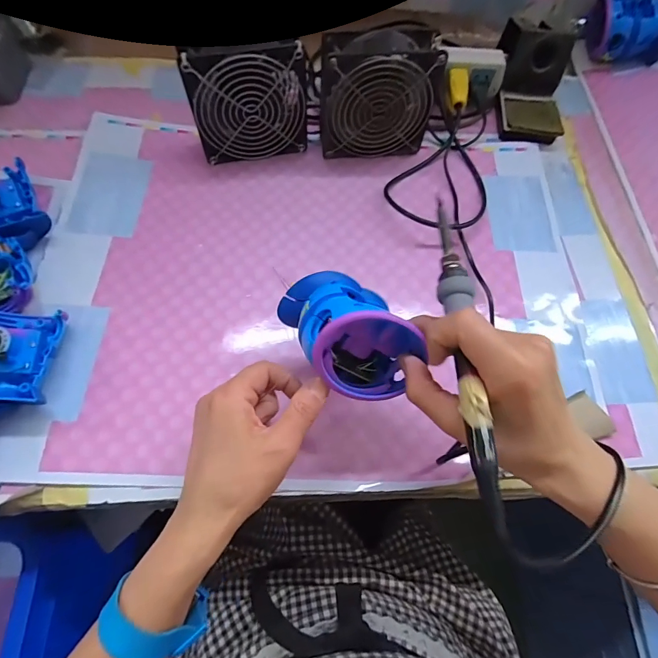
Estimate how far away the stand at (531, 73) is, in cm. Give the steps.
Opposite edges: (541, 22), (526, 141)
Physical size ≈ 15.0 cm
Size in the image = √((541 − 526)² + (141 − 22)²) = 120 px
Focal length ≈ 380 px
Distance = focal length × physical size ÷ size in the image = 380 × 15.0 ÷ 120 = 47.5 cm
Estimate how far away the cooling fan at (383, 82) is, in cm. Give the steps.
Opposite edges: (386, 25), (386, 156)
Physical size ≈ 14.1 cm
Size in the image = 156 − 25 = 131 px
Distance = focal length × physical size ÷ size in the image = 380 × 14.1 ÷ 131 = 40.9 cm
